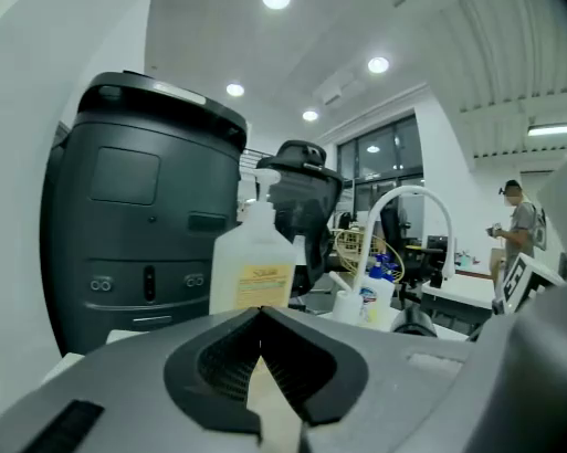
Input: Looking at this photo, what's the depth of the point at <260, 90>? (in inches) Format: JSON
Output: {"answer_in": 162.3}
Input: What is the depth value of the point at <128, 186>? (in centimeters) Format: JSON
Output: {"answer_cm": 26.7}
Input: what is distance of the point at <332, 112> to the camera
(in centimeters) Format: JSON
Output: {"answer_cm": 495.9}
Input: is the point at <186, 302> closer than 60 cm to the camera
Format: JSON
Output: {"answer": true}
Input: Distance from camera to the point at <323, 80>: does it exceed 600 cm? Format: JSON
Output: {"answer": false}
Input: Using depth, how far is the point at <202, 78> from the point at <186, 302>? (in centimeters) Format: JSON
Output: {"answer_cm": 569.8}
